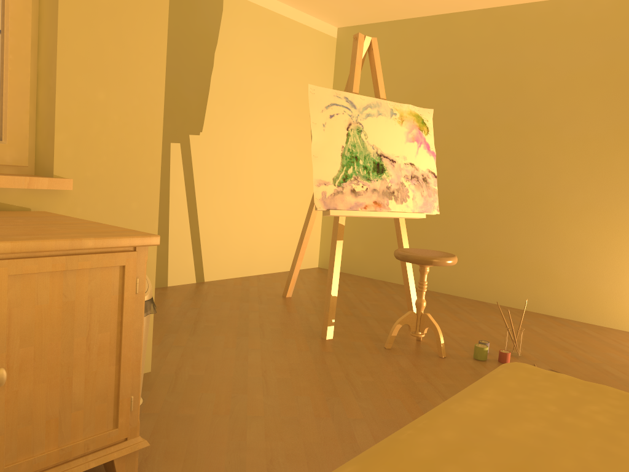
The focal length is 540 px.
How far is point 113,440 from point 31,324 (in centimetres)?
43

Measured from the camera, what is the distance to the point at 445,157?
4.72 metres

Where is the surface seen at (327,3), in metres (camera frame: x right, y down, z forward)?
(0.11, -1.99, 4.67)

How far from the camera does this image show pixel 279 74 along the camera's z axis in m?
4.83

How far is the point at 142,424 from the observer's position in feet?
6.31

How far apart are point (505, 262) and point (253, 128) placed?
238 cm

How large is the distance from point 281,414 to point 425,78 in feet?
11.8

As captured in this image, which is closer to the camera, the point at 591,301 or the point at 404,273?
the point at 404,273

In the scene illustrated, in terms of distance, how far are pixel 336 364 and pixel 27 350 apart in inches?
65.9

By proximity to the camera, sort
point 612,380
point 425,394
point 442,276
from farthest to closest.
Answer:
point 442,276, point 612,380, point 425,394

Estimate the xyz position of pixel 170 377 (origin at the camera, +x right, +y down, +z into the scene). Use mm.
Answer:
(-628, 617, 2375)

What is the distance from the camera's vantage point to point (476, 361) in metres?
2.94

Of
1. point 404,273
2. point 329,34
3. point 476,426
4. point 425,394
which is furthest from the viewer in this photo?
point 329,34

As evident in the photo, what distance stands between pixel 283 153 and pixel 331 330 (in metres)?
2.30

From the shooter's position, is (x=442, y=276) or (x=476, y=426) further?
(x=442, y=276)

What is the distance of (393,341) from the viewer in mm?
3041

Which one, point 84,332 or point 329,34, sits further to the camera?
point 329,34

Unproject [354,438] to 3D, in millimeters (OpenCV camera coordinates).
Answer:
(142, 725, 1951)

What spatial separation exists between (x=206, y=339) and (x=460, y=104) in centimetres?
299

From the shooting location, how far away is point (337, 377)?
2.54 m

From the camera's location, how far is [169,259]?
4.14m

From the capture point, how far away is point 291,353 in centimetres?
284

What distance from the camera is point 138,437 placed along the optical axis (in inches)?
62.3
